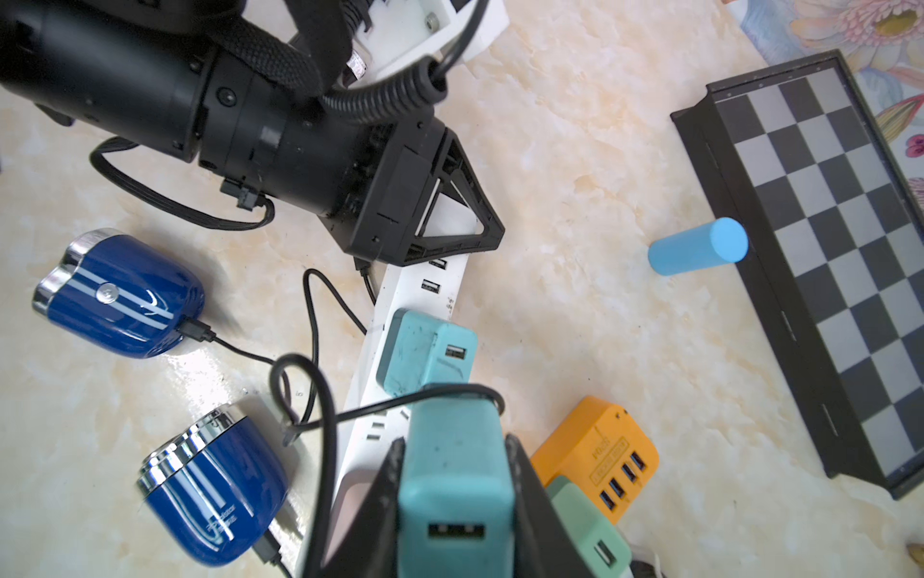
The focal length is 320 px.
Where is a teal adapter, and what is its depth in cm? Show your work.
Position in the image: (428, 354)
Opposite edges: (384, 348), (470, 372)
Size in the image = √((470 - 384)² + (372 - 348)²) = 89 px
True size ≈ 4.7 cm
Depth = focal length · true size / size in the image = 320 · 4.7 / 89 = 16.9 cm
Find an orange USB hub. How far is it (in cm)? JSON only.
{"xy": [598, 450], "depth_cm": 21.0}
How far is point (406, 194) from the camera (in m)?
0.143
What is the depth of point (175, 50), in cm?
10.2
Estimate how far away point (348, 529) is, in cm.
6.5
